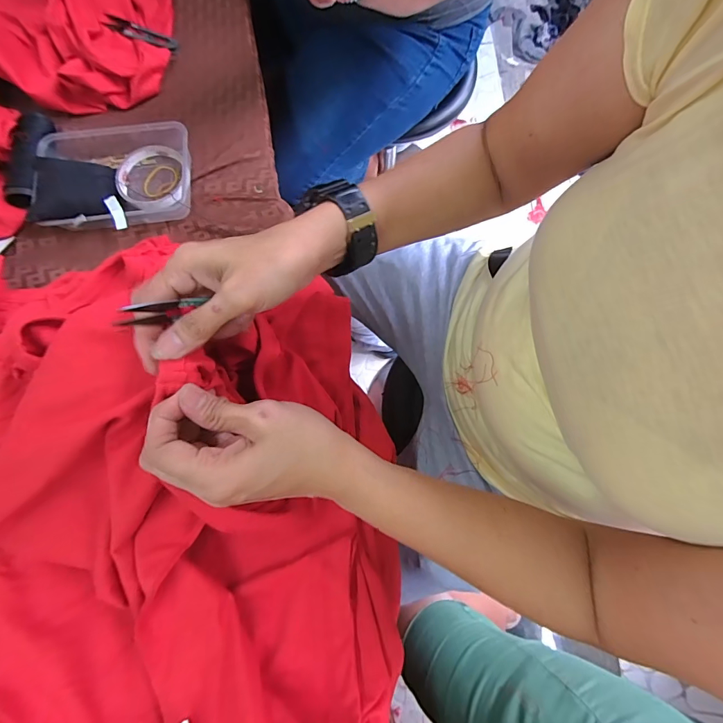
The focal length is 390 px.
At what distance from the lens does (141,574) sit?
0.991 feet

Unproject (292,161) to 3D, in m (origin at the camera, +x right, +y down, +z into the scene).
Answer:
(-0.118, -0.341, 0.641)

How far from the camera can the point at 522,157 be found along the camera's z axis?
0.297m

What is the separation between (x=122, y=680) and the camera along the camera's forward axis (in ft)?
1.050

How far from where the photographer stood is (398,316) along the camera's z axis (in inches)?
22.05

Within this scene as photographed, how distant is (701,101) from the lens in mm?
177

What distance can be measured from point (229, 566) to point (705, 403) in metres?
0.363

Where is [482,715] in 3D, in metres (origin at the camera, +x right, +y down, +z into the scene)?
(0.157, 0.456, 0.531)

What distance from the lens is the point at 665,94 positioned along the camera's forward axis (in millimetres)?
190

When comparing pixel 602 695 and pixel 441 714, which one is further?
pixel 441 714

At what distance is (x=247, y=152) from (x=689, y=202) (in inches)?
18.23

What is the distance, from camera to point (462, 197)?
32.6 centimetres

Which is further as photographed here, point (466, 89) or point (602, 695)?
point (466, 89)

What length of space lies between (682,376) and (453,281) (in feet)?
1.134

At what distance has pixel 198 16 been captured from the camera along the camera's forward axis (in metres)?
0.516

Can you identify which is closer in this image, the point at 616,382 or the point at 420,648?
the point at 616,382

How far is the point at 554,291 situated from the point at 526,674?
0.532 m

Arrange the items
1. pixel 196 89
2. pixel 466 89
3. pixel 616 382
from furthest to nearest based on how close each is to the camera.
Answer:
pixel 466 89, pixel 196 89, pixel 616 382

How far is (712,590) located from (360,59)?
2.320 feet

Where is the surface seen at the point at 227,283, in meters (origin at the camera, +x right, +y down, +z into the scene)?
(-0.082, -0.049, 0.237)

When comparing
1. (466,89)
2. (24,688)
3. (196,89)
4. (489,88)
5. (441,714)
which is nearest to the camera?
(24,688)

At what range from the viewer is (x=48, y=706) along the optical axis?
11.74 inches

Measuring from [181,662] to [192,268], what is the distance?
0.975 feet
